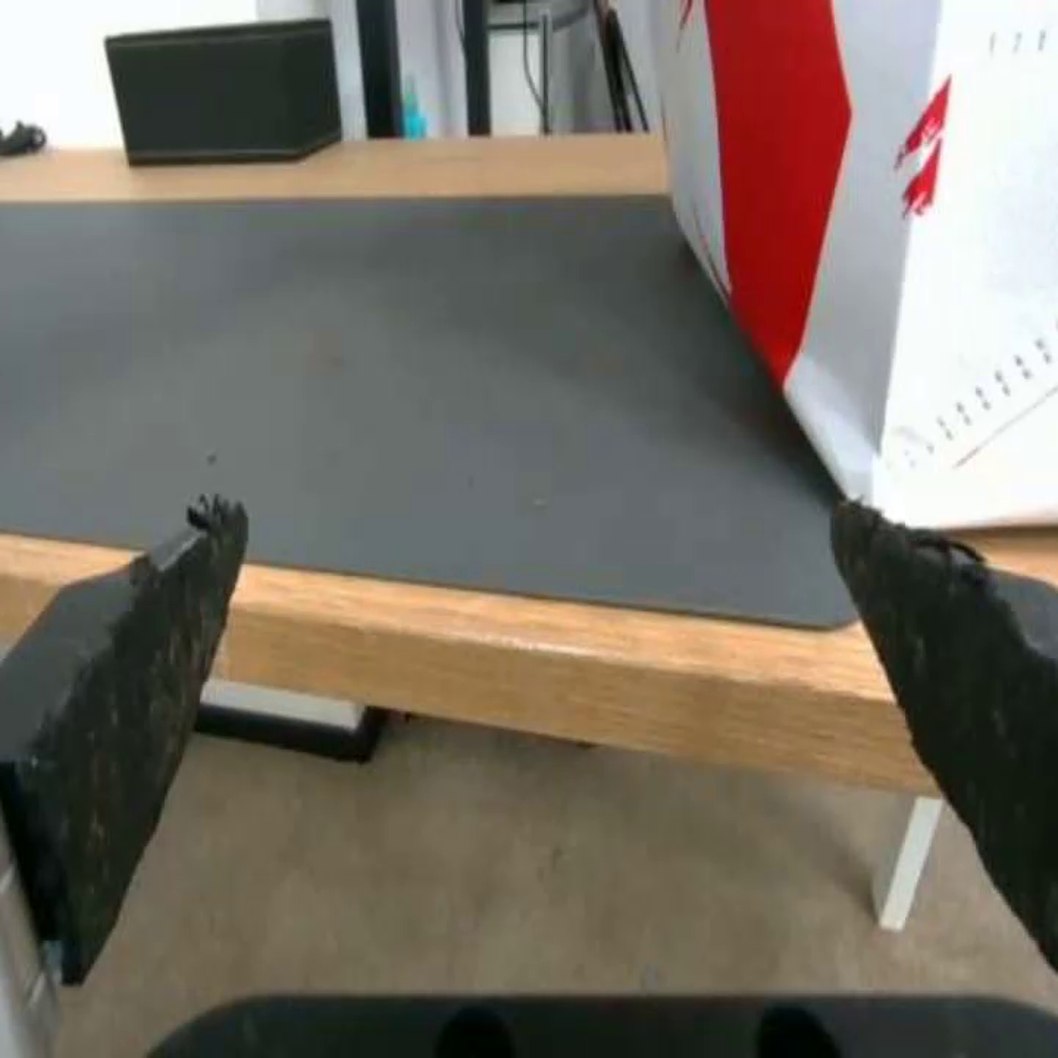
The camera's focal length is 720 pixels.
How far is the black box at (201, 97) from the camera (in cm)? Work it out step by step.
True span ≈ 22.8 cm
Endpoints: (118, 104), (336, 86)
Apparent span = √((336 - 118)² + (104 - 86)²) = 219 px
Distance from the camera = focal length · true span / apparent span = 720 · 22.8 / 219 = 75.0 cm
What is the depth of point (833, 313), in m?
0.223
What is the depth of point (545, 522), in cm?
24.8
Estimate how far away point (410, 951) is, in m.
1.061
